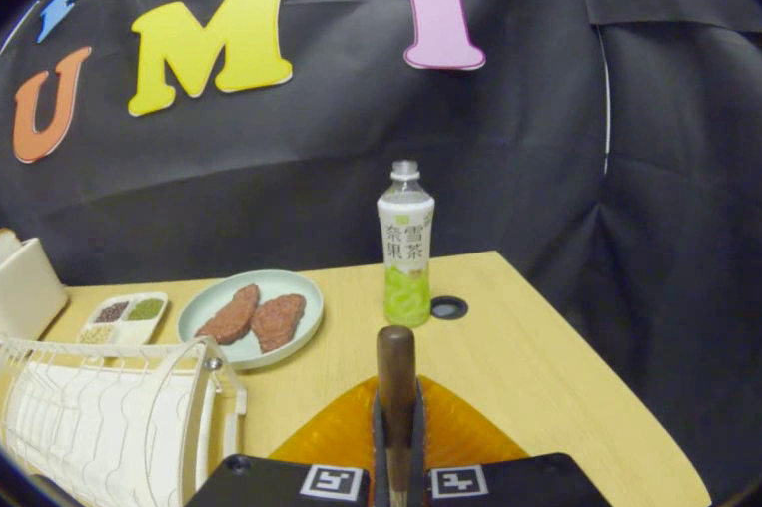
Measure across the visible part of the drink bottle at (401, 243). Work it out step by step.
Real size: about 5.0 cm
Edge pixels: (381, 243), (430, 245)
Size in the image = sqrt((430 - 381)^2 + (245 - 243)^2) = 49 px
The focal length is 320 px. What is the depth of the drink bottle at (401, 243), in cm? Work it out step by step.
Depth = focal length * real size / size in the image = 320 * 5.0 / 49 = 32.7 cm
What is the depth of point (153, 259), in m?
0.532
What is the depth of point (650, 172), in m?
0.502
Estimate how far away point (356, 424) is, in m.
0.095
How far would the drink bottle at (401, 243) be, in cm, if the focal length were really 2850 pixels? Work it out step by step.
Depth = focal length * real size / size in the image = 2850 * 5.0 / 49 = 290.8 cm
